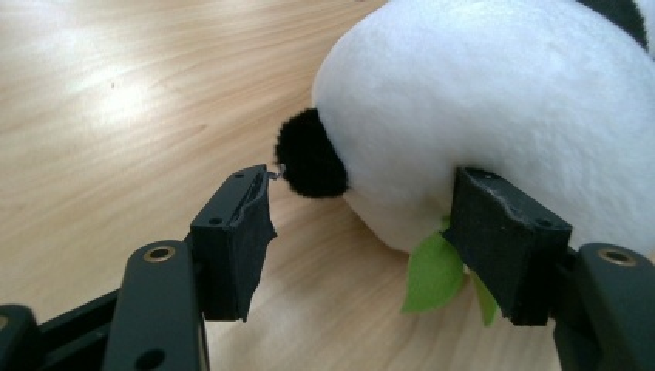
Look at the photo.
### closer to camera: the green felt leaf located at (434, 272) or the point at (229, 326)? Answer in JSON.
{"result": "green felt leaf located at (434, 272)"}

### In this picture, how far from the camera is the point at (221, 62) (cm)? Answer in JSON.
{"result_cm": 23.8}

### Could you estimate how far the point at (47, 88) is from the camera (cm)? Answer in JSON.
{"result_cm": 19.0}

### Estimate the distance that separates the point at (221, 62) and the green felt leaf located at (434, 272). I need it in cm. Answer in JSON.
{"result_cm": 20.6}

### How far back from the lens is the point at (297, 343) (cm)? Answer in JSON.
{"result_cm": 13.3}

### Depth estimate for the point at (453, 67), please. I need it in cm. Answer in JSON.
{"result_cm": 10.1}

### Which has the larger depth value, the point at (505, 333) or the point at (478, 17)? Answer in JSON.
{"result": "point at (505, 333)"}

